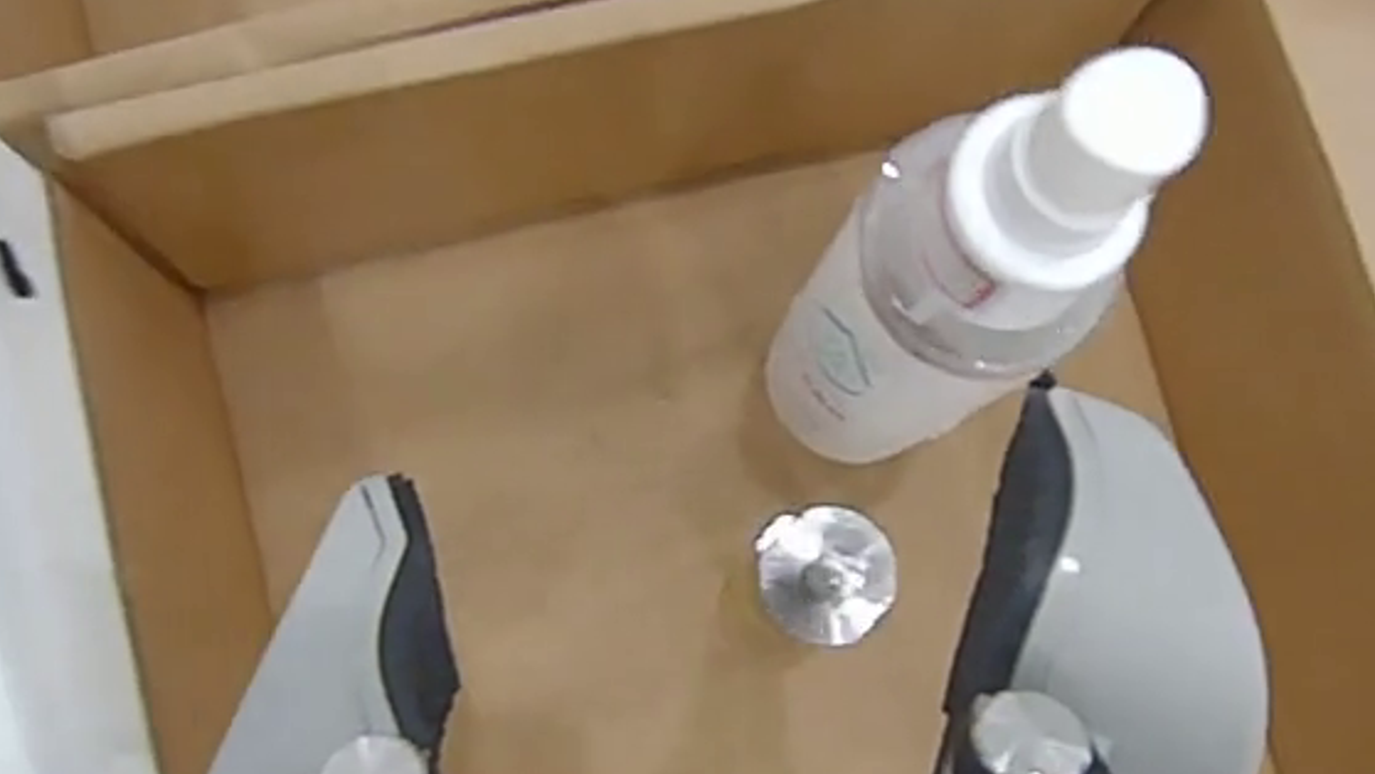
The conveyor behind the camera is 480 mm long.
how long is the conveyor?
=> The conveyor is 480 mm long.
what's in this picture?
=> A gripper with grey, black-edged fingers is over a brown box that holds a clear bottle with a white cap and a shiny round silver object.
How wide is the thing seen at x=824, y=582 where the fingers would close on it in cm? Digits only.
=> 2.9
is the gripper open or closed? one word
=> Open
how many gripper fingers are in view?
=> two fingers
